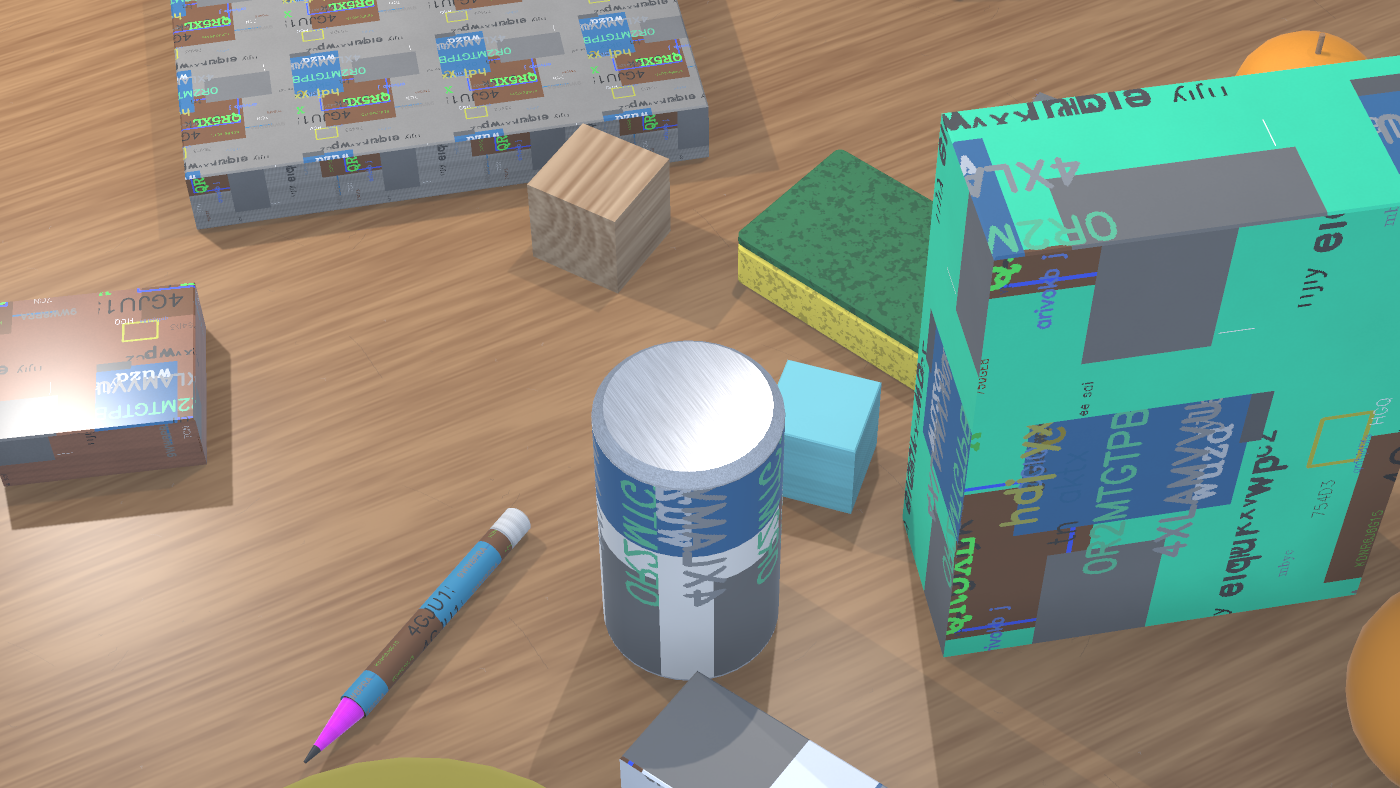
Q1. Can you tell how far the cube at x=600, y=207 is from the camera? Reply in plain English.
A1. From where the picture was taken, the cube at x=600, y=207 is about 98.3 cm away.

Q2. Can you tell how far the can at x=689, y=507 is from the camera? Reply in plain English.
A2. From where the picture was taken, the can at x=689, y=507 is about 79.9 cm away.

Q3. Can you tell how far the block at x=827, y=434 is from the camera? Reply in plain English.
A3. From where the picture was taken, the block at x=827, y=434 is about 90.9 cm away.

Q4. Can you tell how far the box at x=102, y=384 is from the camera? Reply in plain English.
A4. From where the picture was taken, the box at x=102, y=384 is about 94.1 cm away.

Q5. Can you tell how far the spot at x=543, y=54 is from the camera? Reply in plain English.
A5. From where the picture was taken, the spot at x=543, y=54 is about 106.2 cm away.

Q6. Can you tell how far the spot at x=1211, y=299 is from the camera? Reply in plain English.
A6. From where the picture was taken, the spot at x=1211, y=299 is about 75.8 cm away.

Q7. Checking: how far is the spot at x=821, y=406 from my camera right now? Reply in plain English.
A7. The spot at x=821, y=406 sits 91.8 cm from the camera.

